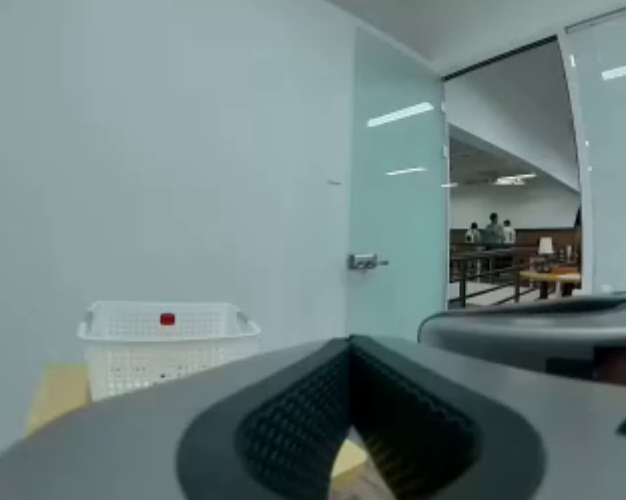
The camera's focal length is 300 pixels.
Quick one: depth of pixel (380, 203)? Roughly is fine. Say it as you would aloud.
One hundred sixty-eight centimetres
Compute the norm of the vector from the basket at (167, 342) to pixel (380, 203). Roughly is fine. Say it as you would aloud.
One hundred thirty-seven centimetres
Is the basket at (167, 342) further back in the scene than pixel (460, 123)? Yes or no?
No
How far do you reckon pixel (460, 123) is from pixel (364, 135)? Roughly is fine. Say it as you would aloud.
One hundred forty-five centimetres
